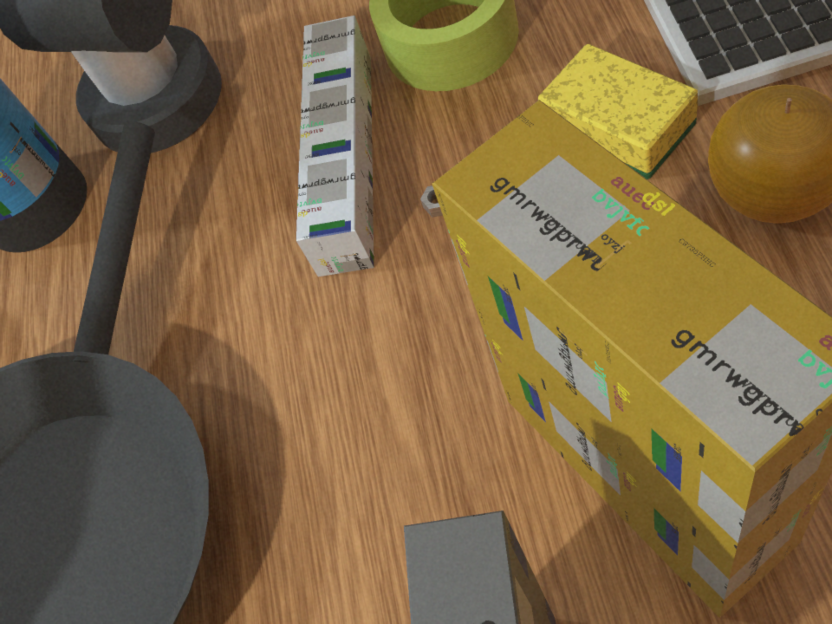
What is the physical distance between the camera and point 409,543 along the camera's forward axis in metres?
0.33

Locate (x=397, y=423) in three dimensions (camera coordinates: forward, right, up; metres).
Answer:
(0.563, -0.011, -0.068)

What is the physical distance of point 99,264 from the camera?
0.61 m

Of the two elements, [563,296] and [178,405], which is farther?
[178,405]

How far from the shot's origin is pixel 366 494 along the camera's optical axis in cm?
54.5

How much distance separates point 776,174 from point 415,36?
10.76 inches

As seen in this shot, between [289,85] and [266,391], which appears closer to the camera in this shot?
[266,391]

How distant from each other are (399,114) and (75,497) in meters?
0.35

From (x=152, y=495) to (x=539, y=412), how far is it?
250 mm

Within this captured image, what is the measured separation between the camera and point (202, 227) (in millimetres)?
678

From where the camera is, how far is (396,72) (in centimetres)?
70.1

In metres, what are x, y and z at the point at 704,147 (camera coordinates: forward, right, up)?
(0.611, 0.191, 0.109)

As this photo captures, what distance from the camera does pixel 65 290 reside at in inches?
26.70

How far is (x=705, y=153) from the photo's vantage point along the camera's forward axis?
1.997ft

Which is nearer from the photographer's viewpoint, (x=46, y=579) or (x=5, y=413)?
(x=46, y=579)

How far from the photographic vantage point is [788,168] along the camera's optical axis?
1.687 feet

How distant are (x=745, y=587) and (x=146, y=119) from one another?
523 millimetres
